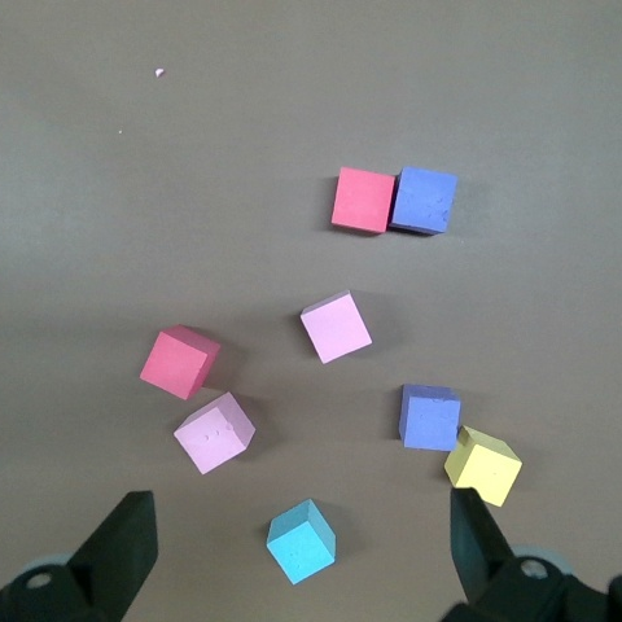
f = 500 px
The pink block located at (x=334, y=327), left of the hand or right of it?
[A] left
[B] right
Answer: [B]
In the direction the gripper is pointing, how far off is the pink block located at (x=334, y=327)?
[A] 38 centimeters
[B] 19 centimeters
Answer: [A]
